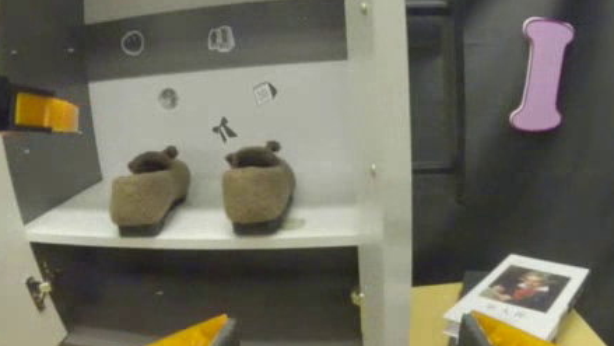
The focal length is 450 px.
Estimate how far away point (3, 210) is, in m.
0.451
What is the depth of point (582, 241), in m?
1.009
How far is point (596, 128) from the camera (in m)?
0.945
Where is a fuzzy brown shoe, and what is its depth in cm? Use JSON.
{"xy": [259, 178], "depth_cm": 51.2}
